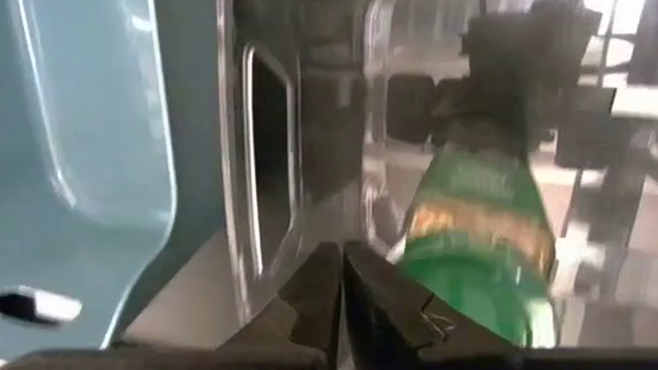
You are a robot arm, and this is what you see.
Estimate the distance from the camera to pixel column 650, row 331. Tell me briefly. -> 20.0 cm from the camera.
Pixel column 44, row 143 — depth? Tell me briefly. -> 28.0 cm.
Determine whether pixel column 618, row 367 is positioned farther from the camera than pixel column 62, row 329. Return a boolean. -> false
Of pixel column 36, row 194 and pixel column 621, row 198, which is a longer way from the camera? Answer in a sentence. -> I think pixel column 36, row 194.
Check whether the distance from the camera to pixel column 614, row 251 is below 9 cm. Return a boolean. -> false
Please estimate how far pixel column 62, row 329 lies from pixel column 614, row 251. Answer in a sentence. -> That's roughly 24.6 cm.
